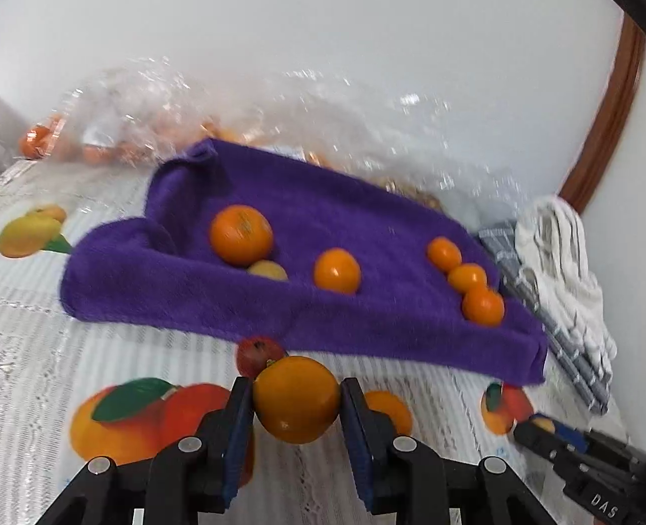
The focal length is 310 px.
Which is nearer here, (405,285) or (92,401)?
(92,401)

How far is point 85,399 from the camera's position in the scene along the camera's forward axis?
0.09m

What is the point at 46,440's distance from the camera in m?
0.07

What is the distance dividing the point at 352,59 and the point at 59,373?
0.46 metres

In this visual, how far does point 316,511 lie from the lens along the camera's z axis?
3.88 inches

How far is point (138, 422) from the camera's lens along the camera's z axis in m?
0.10

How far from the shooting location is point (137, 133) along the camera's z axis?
0.794 feet

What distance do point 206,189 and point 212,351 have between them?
15.7 cm

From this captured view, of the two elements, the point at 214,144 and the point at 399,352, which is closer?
the point at 399,352

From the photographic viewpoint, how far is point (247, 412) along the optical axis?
90 mm

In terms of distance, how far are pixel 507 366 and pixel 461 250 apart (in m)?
0.17

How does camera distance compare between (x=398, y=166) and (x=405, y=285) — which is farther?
(x=398, y=166)

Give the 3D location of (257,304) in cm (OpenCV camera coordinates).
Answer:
(-3.2, 2.0, 14.6)

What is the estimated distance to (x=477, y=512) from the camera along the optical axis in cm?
4.9

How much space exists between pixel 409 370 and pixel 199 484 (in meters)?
0.16

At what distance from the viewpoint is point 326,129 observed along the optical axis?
356 mm

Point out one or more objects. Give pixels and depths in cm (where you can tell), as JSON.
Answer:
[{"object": "small red fruit", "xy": [257, 355], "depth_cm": 13.2}, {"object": "pale small fruit", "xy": [267, 271]}, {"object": "purple towel", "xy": [351, 310], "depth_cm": 16.0}, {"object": "tablecloth", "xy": [1, 351]}]

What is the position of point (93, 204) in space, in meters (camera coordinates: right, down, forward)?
(-0.181, -0.055, 0.196)
